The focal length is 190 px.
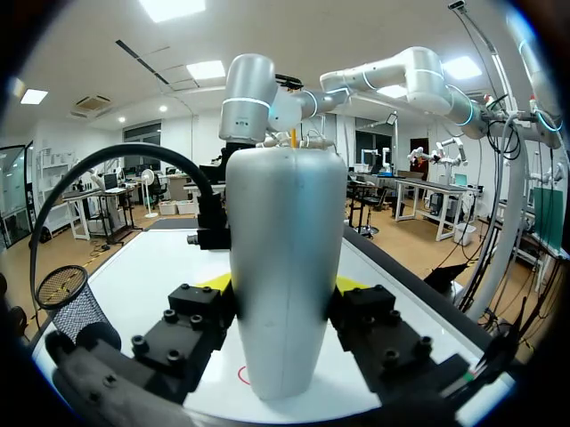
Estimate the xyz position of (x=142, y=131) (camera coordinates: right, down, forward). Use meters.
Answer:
(-4.381, -2.381, 4.239)

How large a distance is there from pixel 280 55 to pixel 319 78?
1097mm

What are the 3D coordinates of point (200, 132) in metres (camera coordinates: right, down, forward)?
(-2.318, -2.106, 4.550)

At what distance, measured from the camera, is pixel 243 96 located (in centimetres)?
29.9

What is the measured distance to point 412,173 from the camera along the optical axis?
4601 mm

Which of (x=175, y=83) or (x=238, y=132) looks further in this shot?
(x=175, y=83)

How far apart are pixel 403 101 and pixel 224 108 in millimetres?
4979

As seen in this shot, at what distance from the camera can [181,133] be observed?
14.739 feet

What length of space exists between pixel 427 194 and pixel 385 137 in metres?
2.299

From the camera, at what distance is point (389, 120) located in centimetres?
357.9

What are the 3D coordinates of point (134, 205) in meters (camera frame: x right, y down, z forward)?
(-4.384, -0.087, 4.239)

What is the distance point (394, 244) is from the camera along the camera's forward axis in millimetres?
2102

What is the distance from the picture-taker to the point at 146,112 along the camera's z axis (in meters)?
3.471

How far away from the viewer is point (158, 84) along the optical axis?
7.636 feet

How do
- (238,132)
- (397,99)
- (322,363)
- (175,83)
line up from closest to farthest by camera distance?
(322,363)
(238,132)
(175,83)
(397,99)

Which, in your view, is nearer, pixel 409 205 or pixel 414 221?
pixel 414 221

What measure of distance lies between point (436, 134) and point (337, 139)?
3286 millimetres

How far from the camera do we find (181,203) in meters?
3.399

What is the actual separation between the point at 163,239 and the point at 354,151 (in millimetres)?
5725

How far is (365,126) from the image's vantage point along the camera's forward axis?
5.000 m

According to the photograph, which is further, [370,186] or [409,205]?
[409,205]

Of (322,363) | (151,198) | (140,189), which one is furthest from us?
(140,189)

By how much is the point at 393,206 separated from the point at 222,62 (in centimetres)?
401.8
